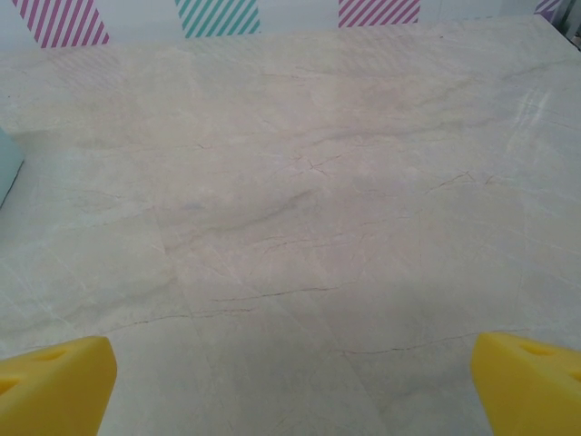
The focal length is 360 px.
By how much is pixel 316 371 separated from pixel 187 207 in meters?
0.128

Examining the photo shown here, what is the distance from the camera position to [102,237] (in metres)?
0.216

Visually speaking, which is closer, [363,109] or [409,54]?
[363,109]

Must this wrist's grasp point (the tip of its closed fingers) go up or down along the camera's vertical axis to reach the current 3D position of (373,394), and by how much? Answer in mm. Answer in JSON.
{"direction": "down", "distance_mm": 39}

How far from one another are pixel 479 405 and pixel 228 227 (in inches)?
5.94

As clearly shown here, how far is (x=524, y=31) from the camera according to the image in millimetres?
344

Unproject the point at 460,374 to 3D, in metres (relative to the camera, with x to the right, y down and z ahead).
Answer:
(0.075, 0.066, 0.151)

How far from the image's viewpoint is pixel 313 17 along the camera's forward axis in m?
0.390

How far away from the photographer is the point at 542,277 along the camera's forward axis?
0.177 m

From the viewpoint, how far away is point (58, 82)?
0.352 meters

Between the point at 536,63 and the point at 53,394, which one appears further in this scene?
the point at 536,63

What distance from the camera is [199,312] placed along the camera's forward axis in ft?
0.588

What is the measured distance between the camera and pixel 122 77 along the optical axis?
1.140 feet

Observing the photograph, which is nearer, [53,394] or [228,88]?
[53,394]

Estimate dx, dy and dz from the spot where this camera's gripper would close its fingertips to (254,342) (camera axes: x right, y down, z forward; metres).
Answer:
(-0.016, 0.023, 0.074)

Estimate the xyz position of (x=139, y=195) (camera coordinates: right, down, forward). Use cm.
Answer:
(-9.8, -1.6, 23.8)

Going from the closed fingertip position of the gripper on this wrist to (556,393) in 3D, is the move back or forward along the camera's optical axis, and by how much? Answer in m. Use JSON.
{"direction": "back", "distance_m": 0.028}

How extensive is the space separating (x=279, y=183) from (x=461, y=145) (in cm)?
12.9

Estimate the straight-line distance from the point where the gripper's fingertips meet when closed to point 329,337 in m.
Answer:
0.078

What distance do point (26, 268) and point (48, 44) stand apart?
1.104ft

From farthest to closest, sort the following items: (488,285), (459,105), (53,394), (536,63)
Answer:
(536,63) > (459,105) > (488,285) > (53,394)

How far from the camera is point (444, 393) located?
147 millimetres

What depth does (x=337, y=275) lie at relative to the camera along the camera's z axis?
0.187 meters

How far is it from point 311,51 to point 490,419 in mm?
341

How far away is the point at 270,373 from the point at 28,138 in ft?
0.921

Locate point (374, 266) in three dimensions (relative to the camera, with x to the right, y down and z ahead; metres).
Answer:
(0.047, 0.025, 0.189)

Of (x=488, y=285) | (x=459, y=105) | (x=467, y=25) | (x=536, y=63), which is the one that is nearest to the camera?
(x=488, y=285)
